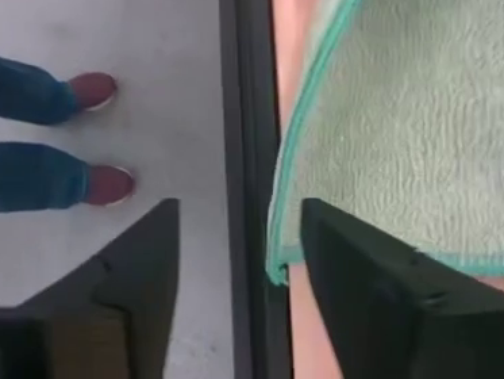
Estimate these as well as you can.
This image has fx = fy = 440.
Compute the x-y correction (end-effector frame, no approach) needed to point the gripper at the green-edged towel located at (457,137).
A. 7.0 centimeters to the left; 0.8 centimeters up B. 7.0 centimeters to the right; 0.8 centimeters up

B. 7.0 centimeters to the right; 0.8 centimeters up

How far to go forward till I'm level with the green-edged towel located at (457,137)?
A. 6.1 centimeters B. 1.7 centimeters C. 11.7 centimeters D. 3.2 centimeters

D. 3.2 centimeters

